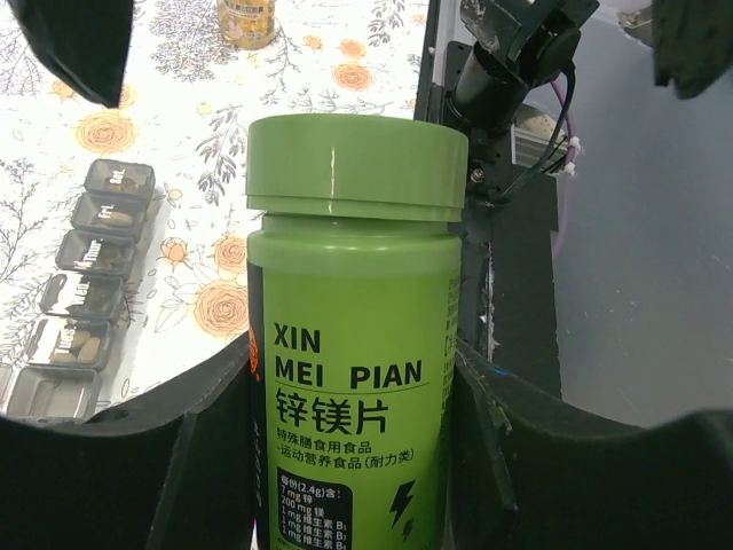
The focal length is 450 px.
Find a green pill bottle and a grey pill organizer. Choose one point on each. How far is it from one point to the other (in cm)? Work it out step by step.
Green pill bottle: pixel (355, 266), depth ≈ 8.2 cm
Grey pill organizer: pixel (54, 389), depth ≈ 23.4 cm
Difference in the image plane ≈ 17.0 cm
Depth difference = 23.4 - 8.2 = 15.2 cm
Distance = sqrt(difference in the image plane^2 + depth difference^2) = sqrt(17.0^2 + 15.2^2) = 22.8 cm
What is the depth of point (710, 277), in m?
0.40
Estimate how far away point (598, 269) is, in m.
0.38
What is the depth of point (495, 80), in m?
0.37
